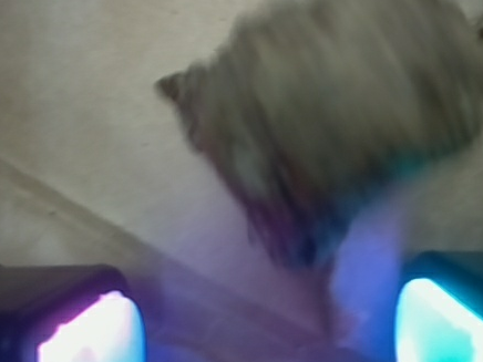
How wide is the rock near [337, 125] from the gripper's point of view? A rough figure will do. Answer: That'd be about 5 centimeters.
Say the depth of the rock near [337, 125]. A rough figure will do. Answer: That's 6 centimeters.
